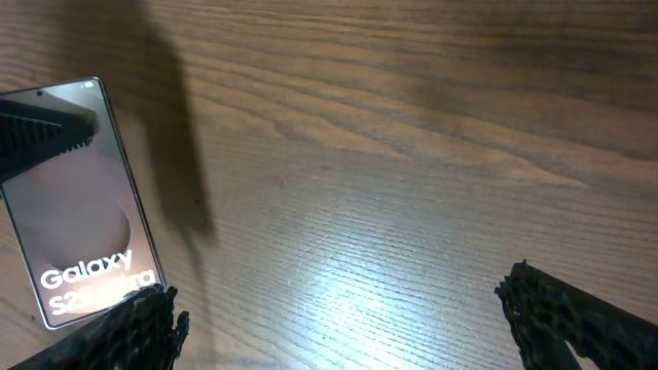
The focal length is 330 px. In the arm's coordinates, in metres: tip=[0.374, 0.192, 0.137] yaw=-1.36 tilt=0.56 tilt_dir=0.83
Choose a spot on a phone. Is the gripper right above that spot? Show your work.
Phone: at (72, 198)
Where the gripper would land: (399, 237)
Gap right in the image ~ -0.214 m
Gap up in the image ~ 0.025 m
Image right, in the arm's axes = (cos(yaw), sin(yaw)) = (cos(-1.36), sin(-1.36)) = (0.209, -0.978)
Image up, in the arm's axes = (-sin(yaw), cos(yaw)) = (0.978, 0.209)
Move = gap right * image right + gap up * image up = -0.214 * (0.209, -0.978) + 0.025 * (0.978, 0.209) = (-0.020, 0.215) m
Target = tip + move = (0.374, 0.192) + (-0.020, 0.215) = (0.354, 0.407) m
Distance to move = sqrt((-0.020)**2 + 0.215**2) = 0.216 m
Lined up (within 0.02 m)? 0.216 >= 0.02, so no
